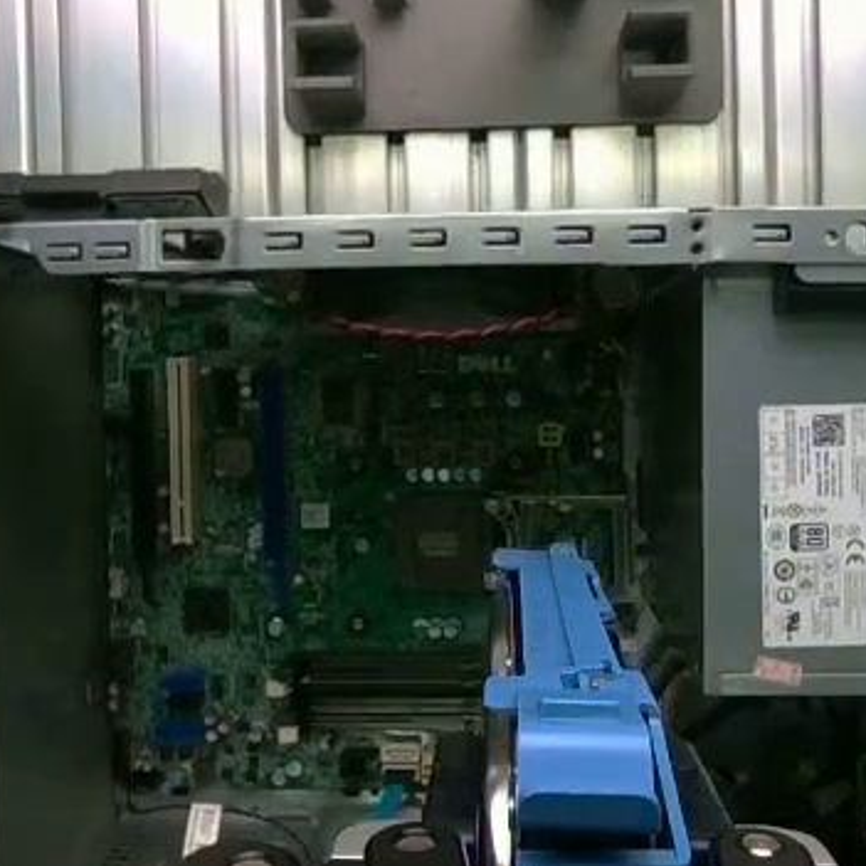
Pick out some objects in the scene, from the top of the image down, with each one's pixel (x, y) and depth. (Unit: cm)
1. black plastic part: [657, 67]; 41.8 cm
2. black plastic part: [326, 75]; 43.8 cm
3. green motherboard: [309, 511]; 45.5 cm

